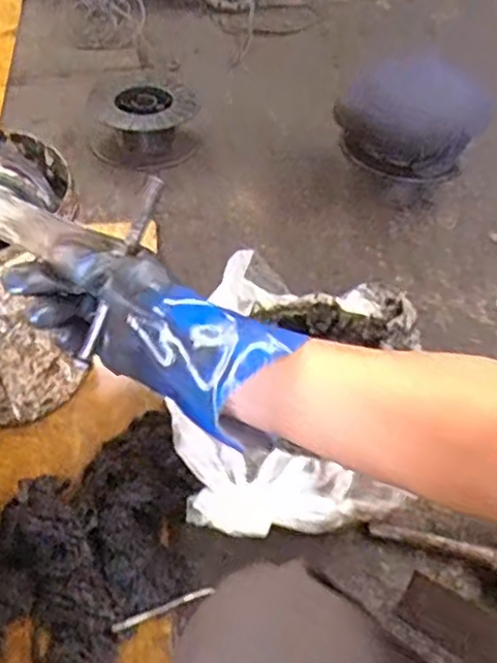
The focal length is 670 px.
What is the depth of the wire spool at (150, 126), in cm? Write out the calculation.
Endpoints: (88, 111), (198, 111)
True size ~ 25.7 cm
Apparent size = 198 - 88 = 110 px
Depth = focal length * true size / apparent size = 670 * 25.7 / 110 = 156.5 cm
